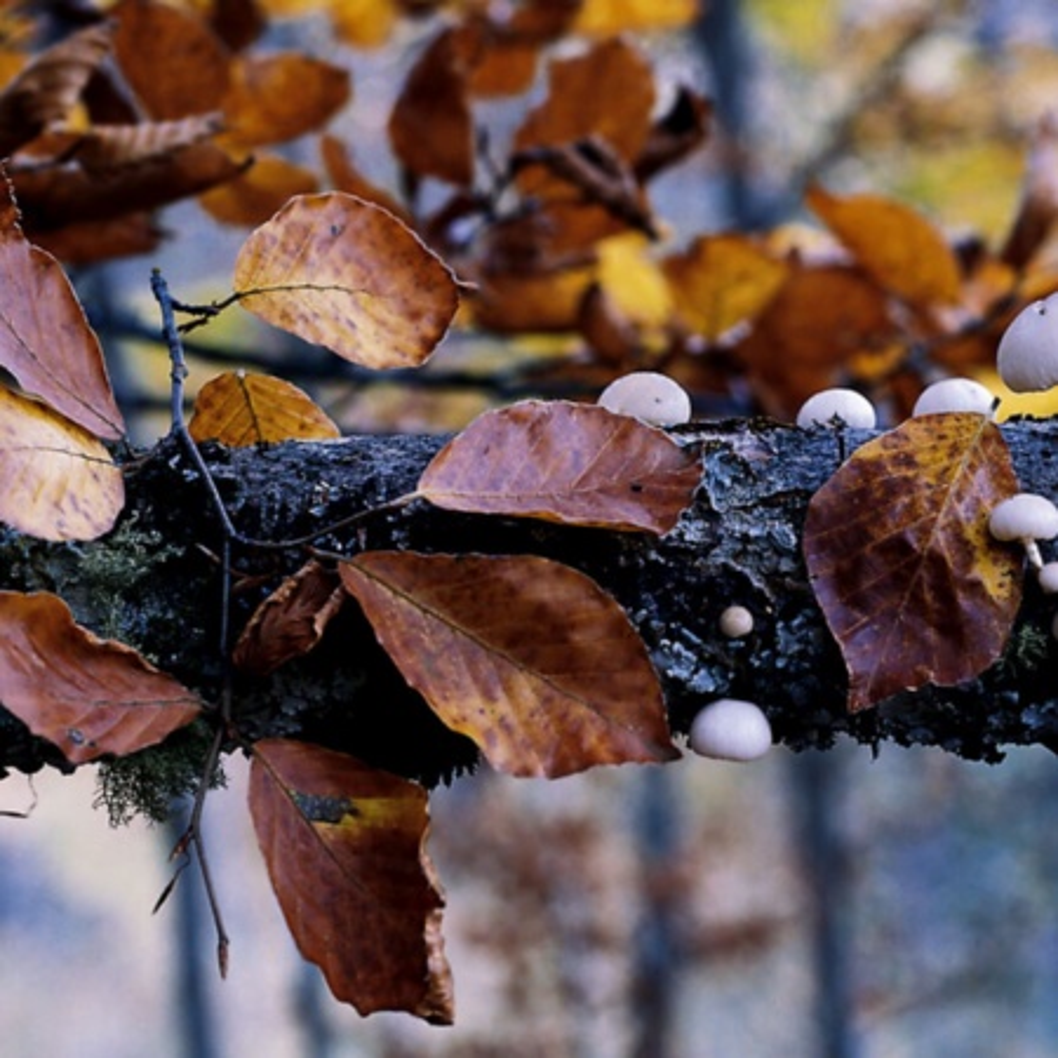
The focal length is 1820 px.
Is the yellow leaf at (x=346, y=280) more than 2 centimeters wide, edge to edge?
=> Yes
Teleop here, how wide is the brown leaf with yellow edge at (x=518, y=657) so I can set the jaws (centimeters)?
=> Approximately 4 centimeters
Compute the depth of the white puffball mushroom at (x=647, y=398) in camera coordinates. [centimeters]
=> Approximately 41 centimeters
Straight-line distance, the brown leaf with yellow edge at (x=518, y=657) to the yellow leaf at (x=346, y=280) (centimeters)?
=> Approximately 9 centimeters
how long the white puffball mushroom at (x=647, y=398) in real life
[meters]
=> Approximately 0.02 meters
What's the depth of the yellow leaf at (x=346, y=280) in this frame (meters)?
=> Approximately 0.39 meters
